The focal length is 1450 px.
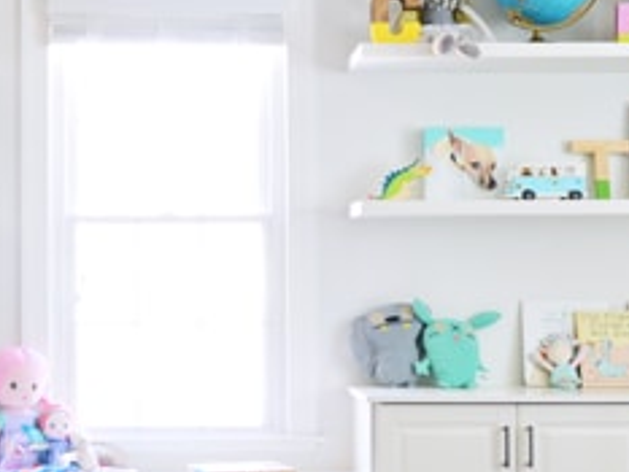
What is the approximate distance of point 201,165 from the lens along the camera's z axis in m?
4.49

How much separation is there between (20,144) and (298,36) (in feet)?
3.01

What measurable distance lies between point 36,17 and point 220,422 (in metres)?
1.37

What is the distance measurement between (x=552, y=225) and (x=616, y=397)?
658 millimetres

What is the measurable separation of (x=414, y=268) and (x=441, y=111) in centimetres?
49

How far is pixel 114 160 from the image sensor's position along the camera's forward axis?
447 centimetres

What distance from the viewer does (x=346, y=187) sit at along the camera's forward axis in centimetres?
450

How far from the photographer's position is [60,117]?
443 cm

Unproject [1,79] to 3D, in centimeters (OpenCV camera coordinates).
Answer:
(-96, -48, 440)

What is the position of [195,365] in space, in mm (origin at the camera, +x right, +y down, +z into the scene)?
(-368, 401, 4465)

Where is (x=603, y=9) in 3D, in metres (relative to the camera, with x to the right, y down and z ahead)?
(0.88, -0.70, 4.60)

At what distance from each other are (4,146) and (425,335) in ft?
4.61

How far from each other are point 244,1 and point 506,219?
1047 millimetres

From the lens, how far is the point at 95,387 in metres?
4.43

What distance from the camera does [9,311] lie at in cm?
438

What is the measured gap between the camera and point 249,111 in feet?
14.8

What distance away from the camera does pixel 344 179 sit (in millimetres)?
4504

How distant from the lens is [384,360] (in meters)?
4.37
